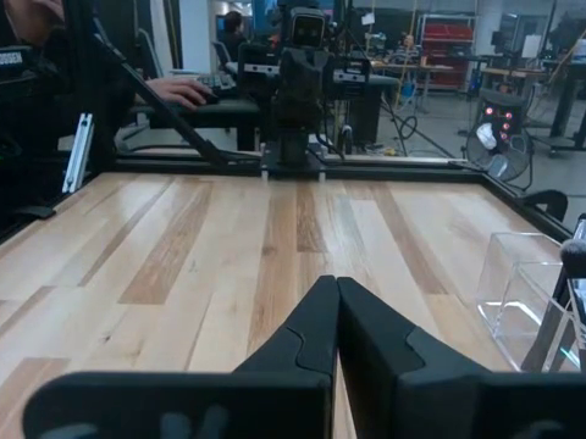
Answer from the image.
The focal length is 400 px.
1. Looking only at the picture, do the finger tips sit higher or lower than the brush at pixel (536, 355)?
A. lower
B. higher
B
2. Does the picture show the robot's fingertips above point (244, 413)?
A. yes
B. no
A
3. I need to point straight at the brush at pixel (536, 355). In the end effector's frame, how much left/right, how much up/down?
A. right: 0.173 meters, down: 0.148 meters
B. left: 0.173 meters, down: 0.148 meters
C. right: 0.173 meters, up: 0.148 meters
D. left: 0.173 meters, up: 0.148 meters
A
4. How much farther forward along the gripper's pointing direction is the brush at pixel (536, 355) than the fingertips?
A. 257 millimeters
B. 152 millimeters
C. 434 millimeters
B
